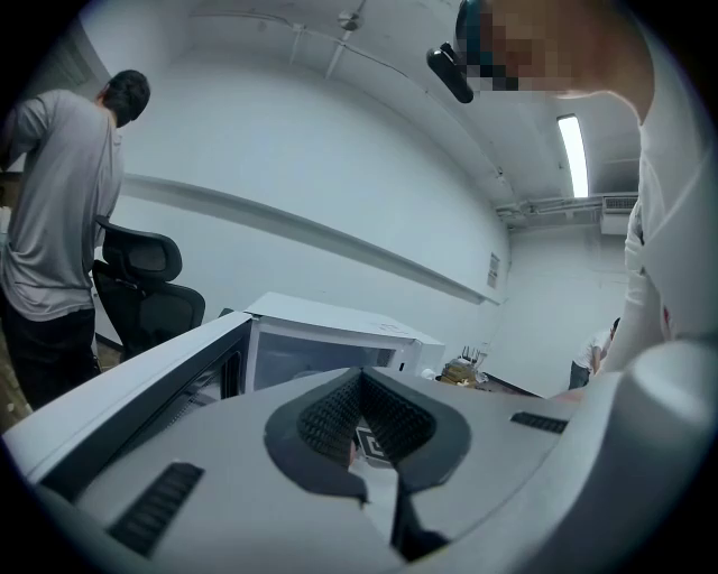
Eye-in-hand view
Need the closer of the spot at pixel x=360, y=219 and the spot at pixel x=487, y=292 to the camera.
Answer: That would be the spot at pixel x=360, y=219.
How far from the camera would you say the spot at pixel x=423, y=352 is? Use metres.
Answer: 0.34 m.
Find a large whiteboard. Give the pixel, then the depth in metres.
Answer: There isn't a large whiteboard in this view.
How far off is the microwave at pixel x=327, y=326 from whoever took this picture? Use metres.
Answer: It's roughly 0.29 m from the lens.
